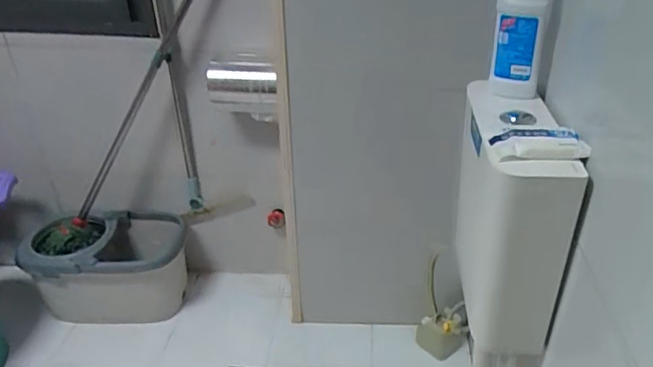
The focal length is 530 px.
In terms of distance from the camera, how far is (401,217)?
1701mm

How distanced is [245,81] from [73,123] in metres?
0.57

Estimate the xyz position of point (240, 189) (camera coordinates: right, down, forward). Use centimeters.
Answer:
(-27.1, 1.7, 175.0)

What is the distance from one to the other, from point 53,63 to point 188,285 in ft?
2.77

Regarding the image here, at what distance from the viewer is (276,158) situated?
1.65 metres

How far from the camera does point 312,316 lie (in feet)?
6.19

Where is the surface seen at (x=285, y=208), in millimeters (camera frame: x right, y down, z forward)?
(-133, 82, 1822)

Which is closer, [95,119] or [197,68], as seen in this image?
[197,68]

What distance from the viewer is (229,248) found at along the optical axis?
191.0 centimetres

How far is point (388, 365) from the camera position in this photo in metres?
1.62

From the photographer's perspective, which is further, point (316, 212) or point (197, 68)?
point (316, 212)

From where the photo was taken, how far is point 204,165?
1677 millimetres

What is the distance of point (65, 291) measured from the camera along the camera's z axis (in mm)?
1708

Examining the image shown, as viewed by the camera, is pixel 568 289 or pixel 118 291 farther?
pixel 118 291

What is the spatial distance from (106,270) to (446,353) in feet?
3.39

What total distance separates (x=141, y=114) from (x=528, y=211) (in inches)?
46.90

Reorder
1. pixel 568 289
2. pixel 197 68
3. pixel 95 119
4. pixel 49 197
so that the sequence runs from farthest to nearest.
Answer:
pixel 49 197, pixel 95 119, pixel 197 68, pixel 568 289

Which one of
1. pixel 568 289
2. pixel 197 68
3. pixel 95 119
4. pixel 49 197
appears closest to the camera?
pixel 568 289

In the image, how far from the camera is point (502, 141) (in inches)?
30.06

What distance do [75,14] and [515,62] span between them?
1146 millimetres

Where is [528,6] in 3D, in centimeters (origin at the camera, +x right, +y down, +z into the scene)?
(34.3, -29.9, 86.2)

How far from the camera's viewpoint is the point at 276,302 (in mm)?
1874

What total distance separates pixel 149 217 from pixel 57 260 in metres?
0.30
